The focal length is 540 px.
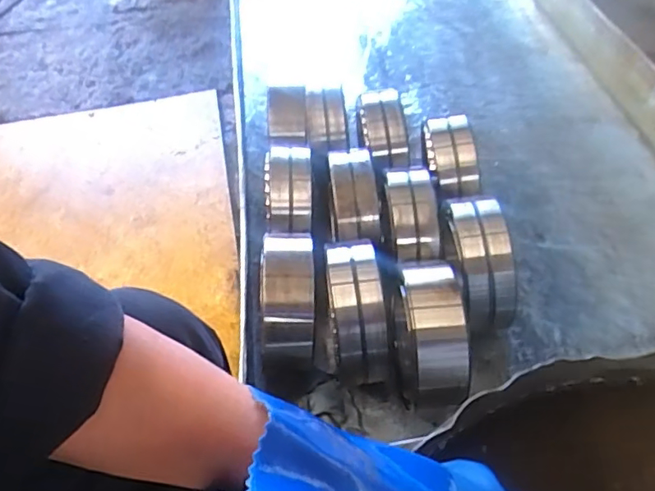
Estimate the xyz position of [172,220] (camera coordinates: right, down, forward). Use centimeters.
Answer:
(-29.7, -4.8, 104.2)

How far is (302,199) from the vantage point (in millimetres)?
744

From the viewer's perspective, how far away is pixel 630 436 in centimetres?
44.4

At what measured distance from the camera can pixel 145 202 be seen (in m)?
1.09

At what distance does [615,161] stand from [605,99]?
128mm

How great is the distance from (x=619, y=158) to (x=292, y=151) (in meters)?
0.54

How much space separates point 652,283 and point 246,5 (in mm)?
1219

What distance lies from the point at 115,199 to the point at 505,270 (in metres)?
0.80

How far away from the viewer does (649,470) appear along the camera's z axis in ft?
1.41

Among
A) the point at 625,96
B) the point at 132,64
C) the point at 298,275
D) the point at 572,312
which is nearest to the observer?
the point at 298,275

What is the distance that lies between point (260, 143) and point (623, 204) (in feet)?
2.02

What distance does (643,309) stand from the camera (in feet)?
2.32

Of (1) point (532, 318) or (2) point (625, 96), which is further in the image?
(2) point (625, 96)

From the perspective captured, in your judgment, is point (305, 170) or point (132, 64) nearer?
point (305, 170)

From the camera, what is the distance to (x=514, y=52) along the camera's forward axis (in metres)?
1.10

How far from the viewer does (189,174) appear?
113.6 centimetres

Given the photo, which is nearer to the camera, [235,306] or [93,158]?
[235,306]

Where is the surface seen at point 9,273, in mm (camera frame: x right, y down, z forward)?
(-164, 14, 279)

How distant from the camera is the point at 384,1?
1.33 meters

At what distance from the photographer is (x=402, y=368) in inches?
25.81

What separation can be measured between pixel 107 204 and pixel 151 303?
30.68 inches

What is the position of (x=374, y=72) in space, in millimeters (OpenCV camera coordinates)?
(96, -355, 1113)

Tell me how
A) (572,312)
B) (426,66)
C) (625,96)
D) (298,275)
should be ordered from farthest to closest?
(426,66) → (625,96) → (572,312) → (298,275)
